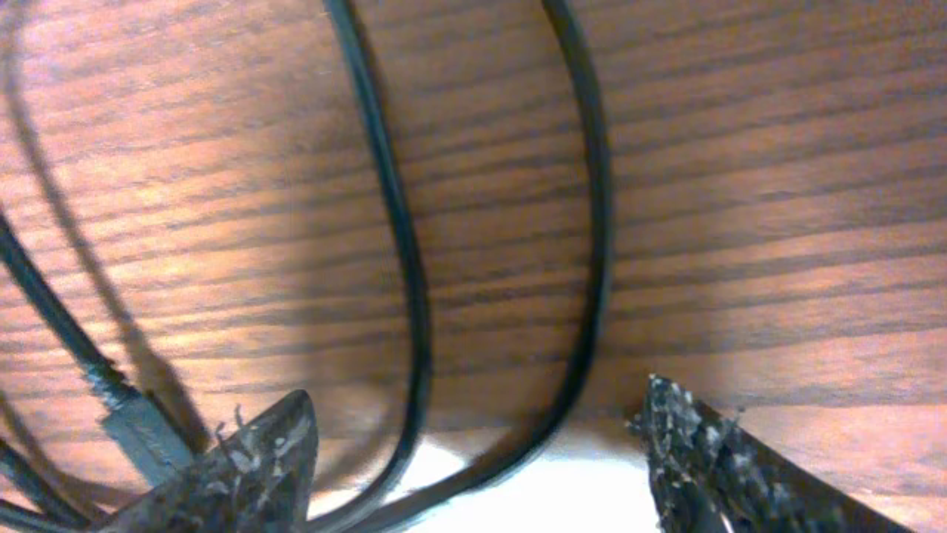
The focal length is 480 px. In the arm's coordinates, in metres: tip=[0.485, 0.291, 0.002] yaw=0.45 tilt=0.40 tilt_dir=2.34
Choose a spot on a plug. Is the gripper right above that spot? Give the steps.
Plug: pixel (139, 427)
Where the gripper would land: (474, 422)
Offset right in the image ≈ -0.076 m
Offset up in the image ≈ -0.004 m
Image right, in the arm's axes = (cos(yaw), sin(yaw)) = (cos(0.45), sin(0.45)) = (0.900, 0.435)
Image up, in the arm's axes = (-sin(yaw), cos(yaw)) = (-0.435, 0.900)
Move = offset right × image right + offset up × image up = -0.076 × (0.900, 0.435) + (-0.004) × (-0.435, 0.900) = (-0.067, -0.037) m
Target = tip + move = (0.485, 0.291) + (-0.067, -0.037) = (0.418, 0.254) m
Distance to move = √((-0.067)² + (-0.037)²) = 0.077 m
Lined up (within 0.02 m)? 0.077 ≥ 0.02, so no
